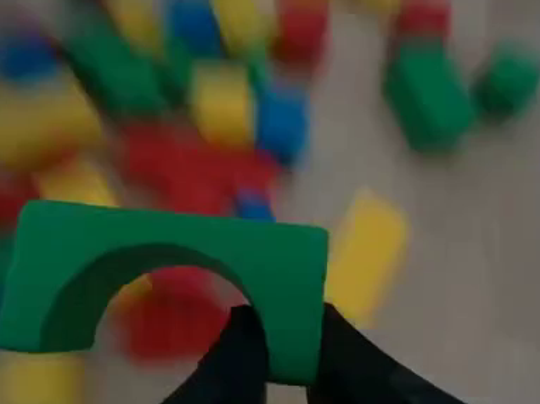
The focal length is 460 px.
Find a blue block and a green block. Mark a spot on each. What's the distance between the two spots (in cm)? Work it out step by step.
Blue block: pixel (281, 138), depth: about 25.8 cm
Green block: pixel (426, 92), depth: about 26.1 cm
Offset across the image: about 8.9 cm
Depth offset = 26.1 - 25.8 = 0.3 cm
Distance = sqrt(offset across the image^2 + depth offset^2) = sqrt(8.9^2 + 0.3^2) = 8.9 cm
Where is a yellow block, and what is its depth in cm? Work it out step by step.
Position in the image: (27, 123)
Edge pixels: (20, 88), (45, 155)
Apparent size = sqrt((45 - 20)^2 + (155 - 88)^2) = 72 px
True size: about 3.9 cm
Distance from the camera = focal length * true size / apparent size = 460 * 3.9 / 72 = 24.9 cm
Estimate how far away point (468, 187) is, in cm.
29.2
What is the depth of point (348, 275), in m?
0.236
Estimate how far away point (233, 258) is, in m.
0.089
